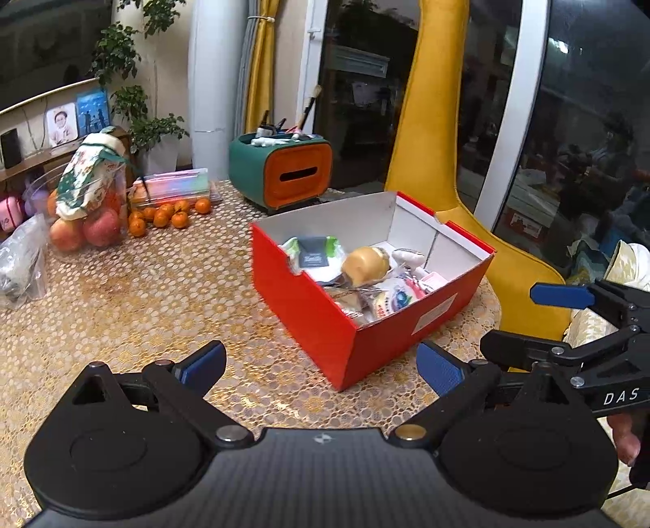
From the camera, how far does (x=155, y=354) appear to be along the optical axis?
323 millimetres

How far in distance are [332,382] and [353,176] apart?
2.11m

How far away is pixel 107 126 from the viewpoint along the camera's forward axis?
1.30 m

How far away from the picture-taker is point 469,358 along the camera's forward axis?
372mm

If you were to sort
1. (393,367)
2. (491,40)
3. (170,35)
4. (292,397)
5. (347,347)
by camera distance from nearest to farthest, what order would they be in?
(347,347)
(292,397)
(393,367)
(491,40)
(170,35)

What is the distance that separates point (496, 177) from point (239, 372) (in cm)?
107.6

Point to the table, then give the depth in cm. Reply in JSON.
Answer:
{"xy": [162, 292], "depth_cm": 40.8}

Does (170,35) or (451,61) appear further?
(170,35)

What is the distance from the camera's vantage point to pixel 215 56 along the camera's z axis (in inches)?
49.64

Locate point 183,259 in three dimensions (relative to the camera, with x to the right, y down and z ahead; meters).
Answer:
(-0.233, -0.019, 0.475)

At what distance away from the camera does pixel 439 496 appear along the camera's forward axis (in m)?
0.04

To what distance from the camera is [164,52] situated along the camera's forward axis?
4.059 ft

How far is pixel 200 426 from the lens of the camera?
0.193ft

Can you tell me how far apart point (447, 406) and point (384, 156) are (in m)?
2.57

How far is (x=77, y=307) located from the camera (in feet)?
1.16

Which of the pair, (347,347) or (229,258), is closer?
(347,347)

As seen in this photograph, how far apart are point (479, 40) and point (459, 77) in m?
0.95

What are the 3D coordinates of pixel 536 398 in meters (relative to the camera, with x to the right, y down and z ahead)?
(0.057, 0.034, 0.061)
